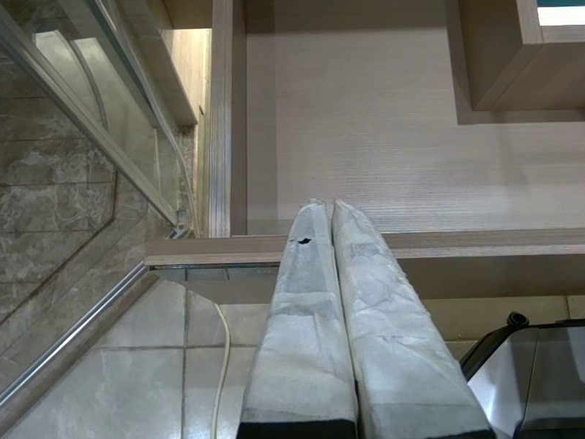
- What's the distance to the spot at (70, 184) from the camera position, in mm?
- Maybe 789mm.
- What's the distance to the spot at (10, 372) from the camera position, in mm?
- Maybe 688mm.
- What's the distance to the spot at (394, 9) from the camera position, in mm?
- Maybe 572mm.
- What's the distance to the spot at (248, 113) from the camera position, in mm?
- Maybe 535mm.
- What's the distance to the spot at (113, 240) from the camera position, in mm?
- Maybe 748mm.
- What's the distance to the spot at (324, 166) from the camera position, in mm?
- Maybe 515mm.
